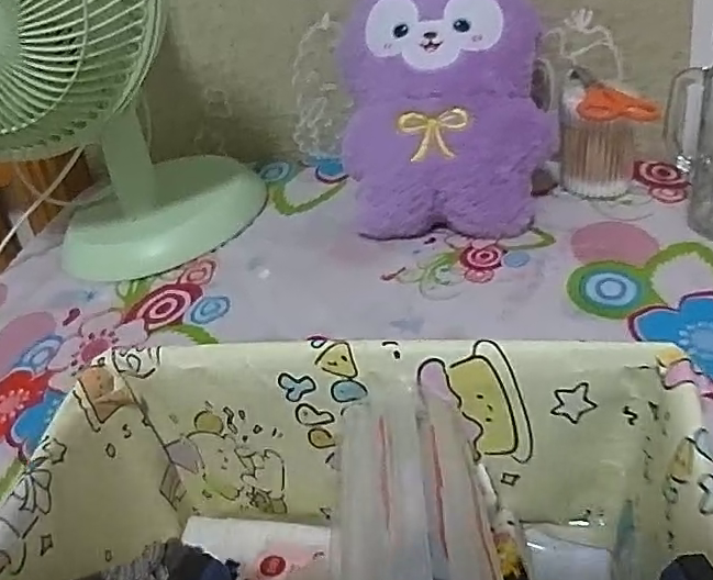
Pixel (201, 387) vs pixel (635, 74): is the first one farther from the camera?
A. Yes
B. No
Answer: B
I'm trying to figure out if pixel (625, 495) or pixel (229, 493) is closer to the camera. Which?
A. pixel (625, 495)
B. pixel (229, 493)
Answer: A
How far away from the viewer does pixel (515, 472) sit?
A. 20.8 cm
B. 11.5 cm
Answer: A
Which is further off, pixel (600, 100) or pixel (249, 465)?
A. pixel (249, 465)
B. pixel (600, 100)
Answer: B
